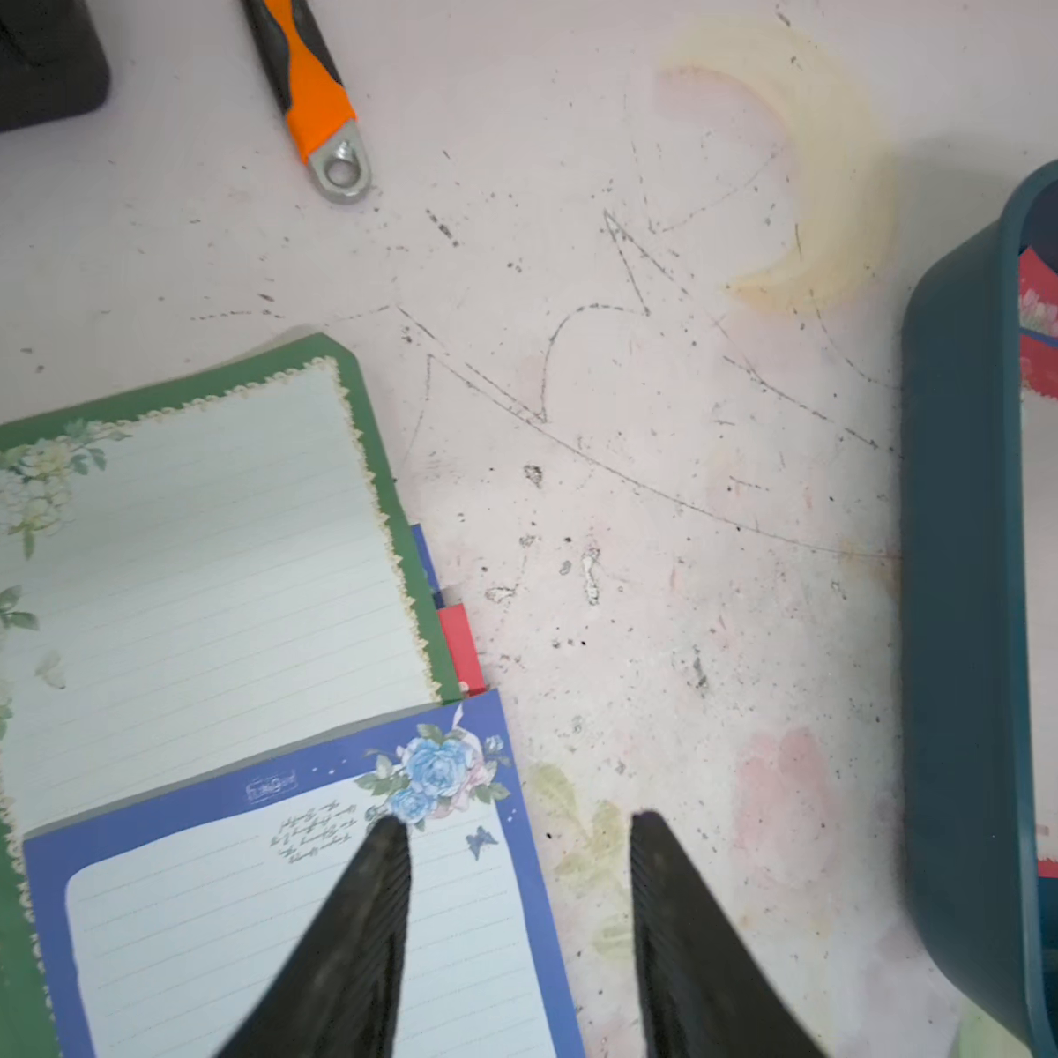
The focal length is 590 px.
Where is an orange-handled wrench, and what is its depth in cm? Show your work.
Pixel: (299, 63)
Opposite edges: (281, 107), (340, 84)
Span in the image = sqrt((340 - 281)**2 + (107 - 84)**2) = 63 px
Real span ~ 2.6 cm
Depth = focal length * real span / span in the image = 590 * 2.6 / 63 = 24.3 cm
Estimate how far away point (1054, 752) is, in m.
0.288
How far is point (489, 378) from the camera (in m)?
0.259
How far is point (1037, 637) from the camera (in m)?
0.294
